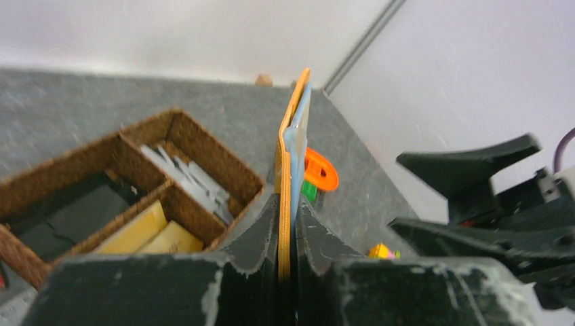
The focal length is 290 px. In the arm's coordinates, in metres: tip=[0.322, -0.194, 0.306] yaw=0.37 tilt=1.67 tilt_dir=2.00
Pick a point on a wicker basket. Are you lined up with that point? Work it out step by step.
Wicker basket: at (112, 155)
Where the gripper would land if lowered vertically: (288, 200)
Gap right in the picture ≈ -0.136 m
Gap up in the picture ≈ 0.197 m
Picture right, in the arm's axes = (cos(yaw), sin(yaw)) = (cos(0.37), sin(0.37)) = (0.932, 0.362)
Picture up, in the arm's axes = (-sin(yaw), cos(yaw)) = (-0.362, 0.932)
Move = gap right · picture right + gap up · picture up = -0.136 · (0.932, 0.362) + 0.197 · (-0.362, 0.932) = (-0.198, 0.134) m
Target = tip + move = (0.322, -0.194) + (-0.198, 0.134) = (0.124, -0.060) m
Length of the move = √((-0.198)² + 0.134²) = 0.239 m
Lined up (within 0.02 m)? 0.239 ≥ 0.02, so no
